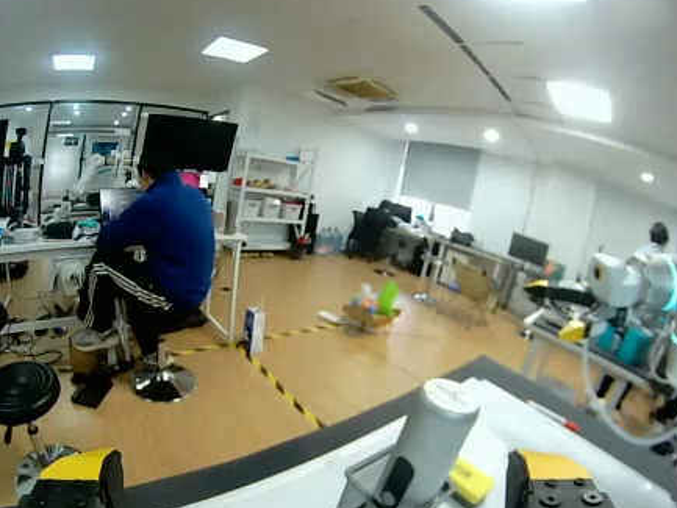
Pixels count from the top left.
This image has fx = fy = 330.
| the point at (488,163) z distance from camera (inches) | 196.9 |
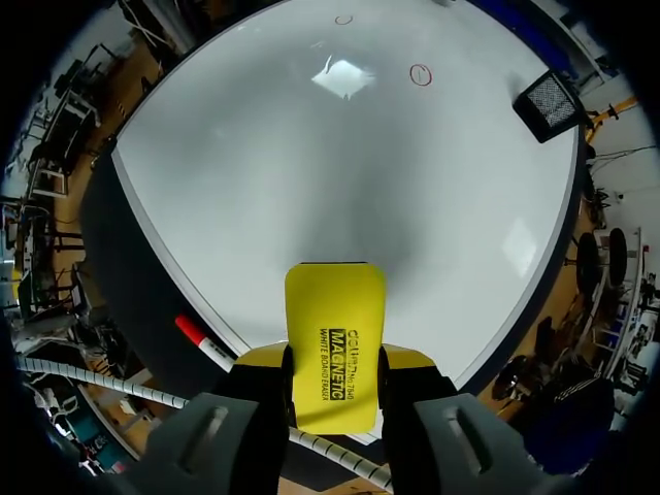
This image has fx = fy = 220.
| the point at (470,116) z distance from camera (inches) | 6.9 |
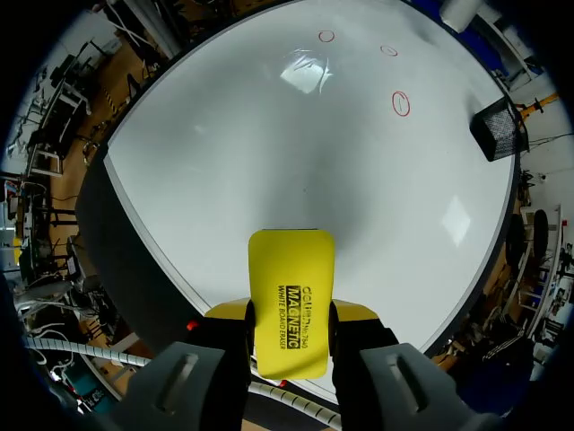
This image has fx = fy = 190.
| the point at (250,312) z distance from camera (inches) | 3.8 |
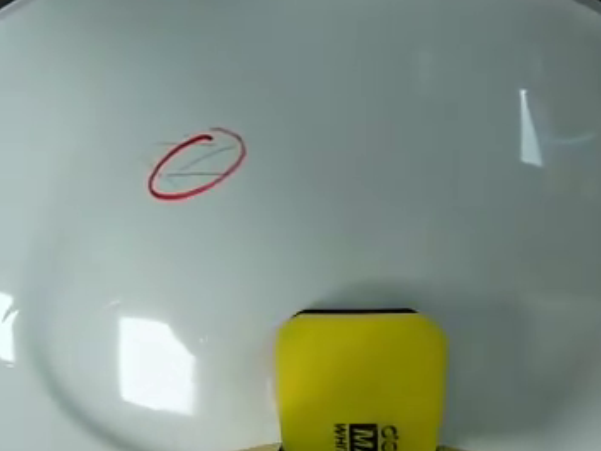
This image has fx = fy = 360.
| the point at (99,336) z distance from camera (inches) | 5.2 |
